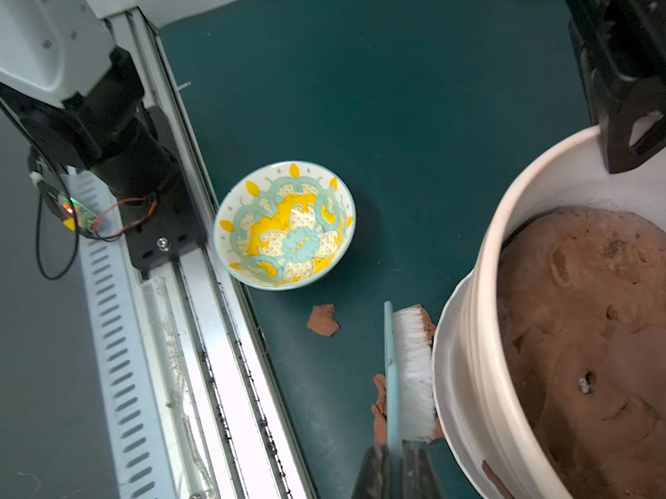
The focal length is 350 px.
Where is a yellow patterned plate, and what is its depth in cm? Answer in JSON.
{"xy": [285, 220], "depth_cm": 37.0}
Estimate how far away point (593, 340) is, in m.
0.200
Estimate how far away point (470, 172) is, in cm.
39.5
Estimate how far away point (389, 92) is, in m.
0.451
